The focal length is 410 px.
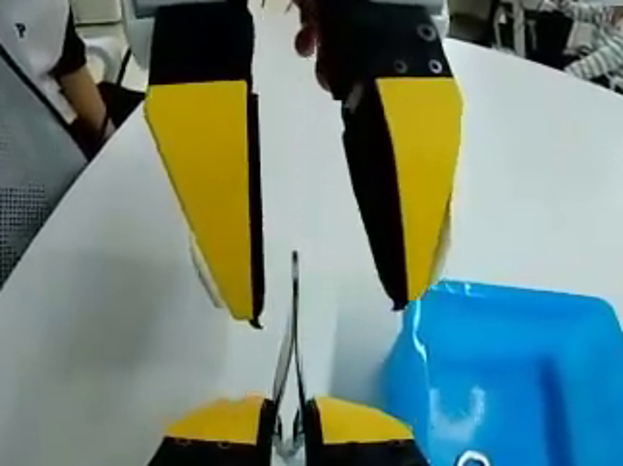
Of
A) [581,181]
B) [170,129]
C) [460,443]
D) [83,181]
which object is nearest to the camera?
[170,129]

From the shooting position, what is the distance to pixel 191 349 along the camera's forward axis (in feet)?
0.633

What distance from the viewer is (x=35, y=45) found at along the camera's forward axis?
0.557 meters

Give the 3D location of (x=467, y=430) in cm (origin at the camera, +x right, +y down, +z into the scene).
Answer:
(7.7, 9.8, 17.4)

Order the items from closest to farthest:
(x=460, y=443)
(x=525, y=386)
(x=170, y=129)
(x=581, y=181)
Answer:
(x=170, y=129) < (x=460, y=443) < (x=525, y=386) < (x=581, y=181)

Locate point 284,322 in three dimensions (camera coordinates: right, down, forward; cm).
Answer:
(-1.4, 4.7, 21.2)

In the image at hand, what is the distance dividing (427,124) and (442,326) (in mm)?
129

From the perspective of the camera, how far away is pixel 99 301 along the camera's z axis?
0.667 feet

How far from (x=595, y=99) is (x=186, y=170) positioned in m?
0.748

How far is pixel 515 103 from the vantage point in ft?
1.528

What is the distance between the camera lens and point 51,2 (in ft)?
1.791

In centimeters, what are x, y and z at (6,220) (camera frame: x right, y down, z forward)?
(-20.8, -0.6, 22.2)

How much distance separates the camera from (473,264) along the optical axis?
25.7 cm

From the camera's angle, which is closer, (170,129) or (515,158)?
(170,129)

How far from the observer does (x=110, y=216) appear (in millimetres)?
249

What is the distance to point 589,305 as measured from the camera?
174 millimetres

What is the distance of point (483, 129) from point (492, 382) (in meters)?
0.289

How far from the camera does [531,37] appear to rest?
187.8cm

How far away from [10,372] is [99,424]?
0.061m

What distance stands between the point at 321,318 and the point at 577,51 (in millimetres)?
2252

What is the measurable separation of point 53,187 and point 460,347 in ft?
0.962

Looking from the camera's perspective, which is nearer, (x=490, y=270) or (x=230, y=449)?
(x=230, y=449)
